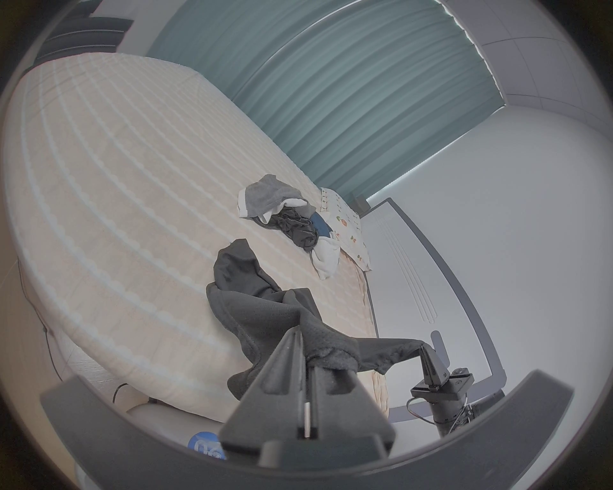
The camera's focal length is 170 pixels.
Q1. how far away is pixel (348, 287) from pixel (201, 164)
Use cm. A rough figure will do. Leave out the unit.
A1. 78

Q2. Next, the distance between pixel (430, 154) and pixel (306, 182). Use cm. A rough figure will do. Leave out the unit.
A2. 140

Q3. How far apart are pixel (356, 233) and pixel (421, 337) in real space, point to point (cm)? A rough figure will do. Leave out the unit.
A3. 67

